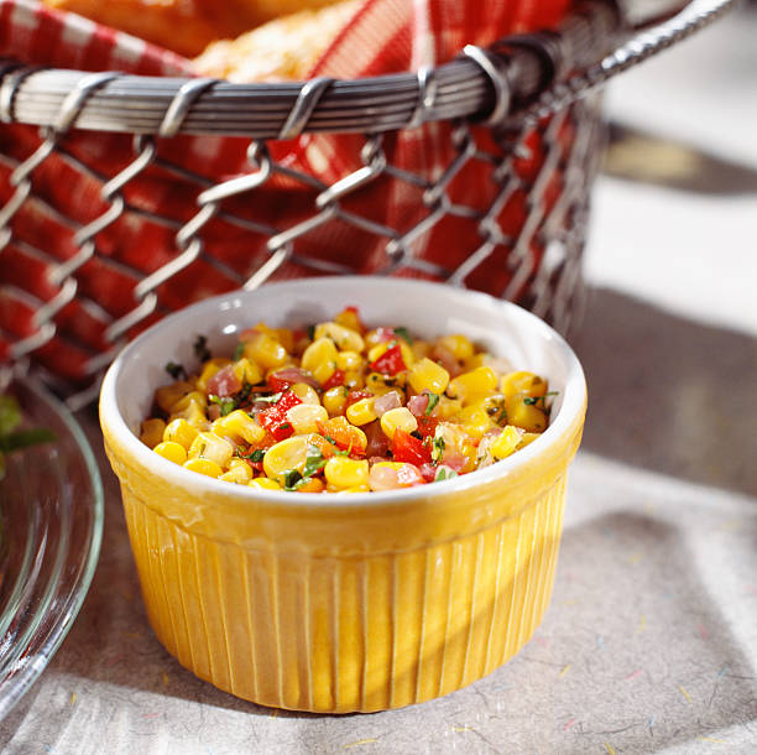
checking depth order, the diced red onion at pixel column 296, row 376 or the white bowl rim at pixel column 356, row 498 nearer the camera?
The white bowl rim.
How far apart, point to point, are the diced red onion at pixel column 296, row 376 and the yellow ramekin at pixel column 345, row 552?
5.3 cm.
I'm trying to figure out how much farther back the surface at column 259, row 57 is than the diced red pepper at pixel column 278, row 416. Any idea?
6.3 cm.
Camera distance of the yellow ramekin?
25.2 cm.
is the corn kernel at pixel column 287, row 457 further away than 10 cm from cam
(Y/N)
Y.
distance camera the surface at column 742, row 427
36.6 cm.
